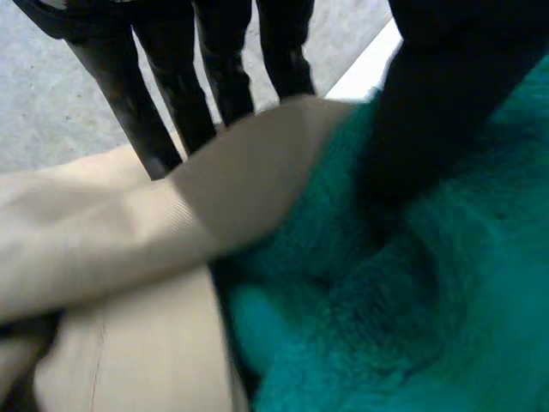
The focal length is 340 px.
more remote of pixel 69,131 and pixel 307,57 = pixel 307,57
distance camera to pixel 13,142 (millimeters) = 436
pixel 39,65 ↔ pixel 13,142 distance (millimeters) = 105
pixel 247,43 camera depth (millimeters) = 512
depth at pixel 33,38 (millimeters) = 427
